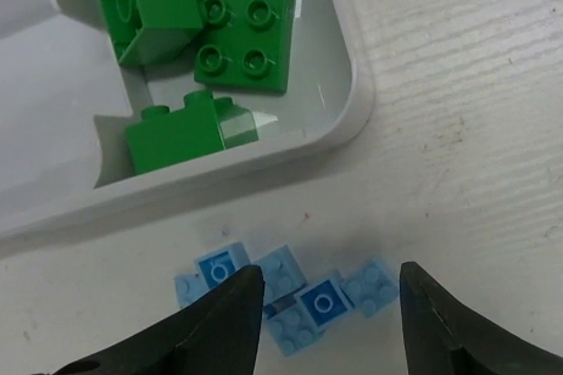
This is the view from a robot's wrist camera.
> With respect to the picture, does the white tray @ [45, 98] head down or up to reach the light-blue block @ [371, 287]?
Down
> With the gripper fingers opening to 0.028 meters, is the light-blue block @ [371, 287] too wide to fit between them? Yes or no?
No
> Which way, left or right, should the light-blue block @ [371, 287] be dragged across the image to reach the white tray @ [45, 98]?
Left
